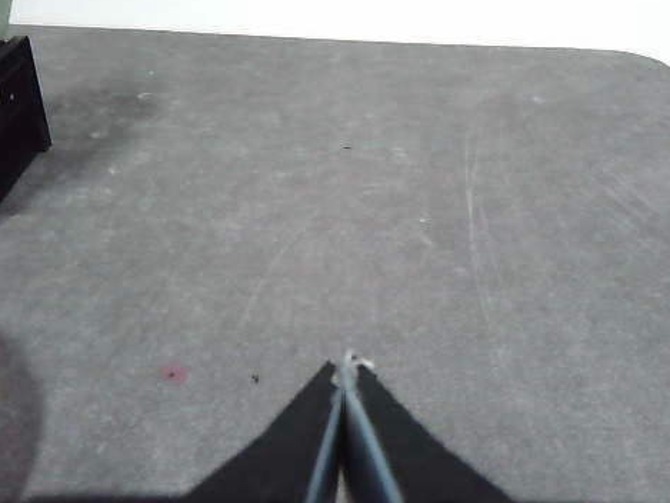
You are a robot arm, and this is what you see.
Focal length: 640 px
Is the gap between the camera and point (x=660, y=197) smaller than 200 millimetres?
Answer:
No.
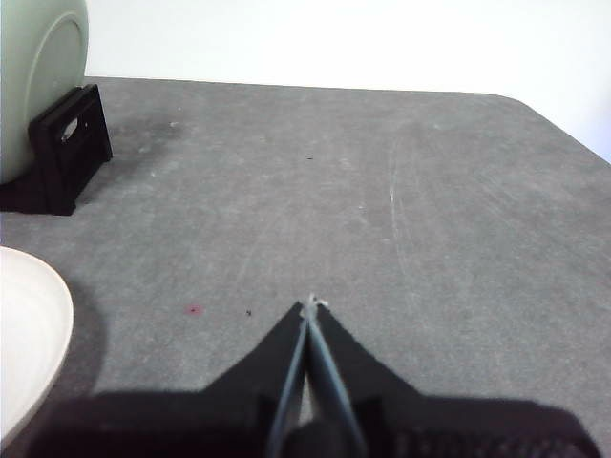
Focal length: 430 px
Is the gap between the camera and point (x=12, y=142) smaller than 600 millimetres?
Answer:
Yes.
